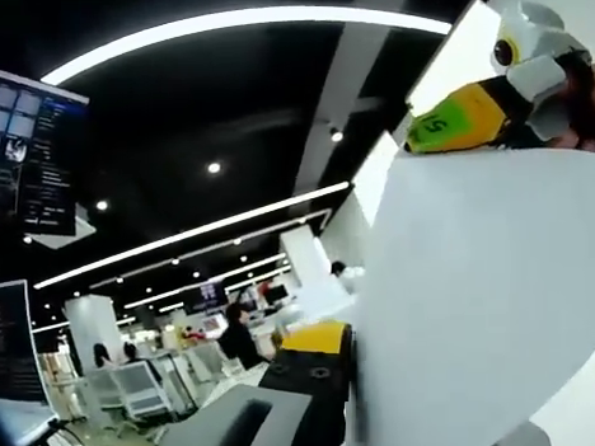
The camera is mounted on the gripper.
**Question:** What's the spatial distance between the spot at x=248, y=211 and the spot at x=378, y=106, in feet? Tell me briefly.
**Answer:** Close to 9.0 feet.

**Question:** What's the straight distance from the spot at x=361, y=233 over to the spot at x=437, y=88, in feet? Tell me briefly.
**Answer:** Estimated: 11.9 feet.

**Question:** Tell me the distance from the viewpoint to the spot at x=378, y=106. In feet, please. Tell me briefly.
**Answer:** Roughly 10.9 feet from the viewpoint.

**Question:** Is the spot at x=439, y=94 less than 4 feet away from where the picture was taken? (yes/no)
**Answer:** no

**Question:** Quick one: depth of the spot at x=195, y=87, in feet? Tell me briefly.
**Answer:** 7.0 feet from the camera.

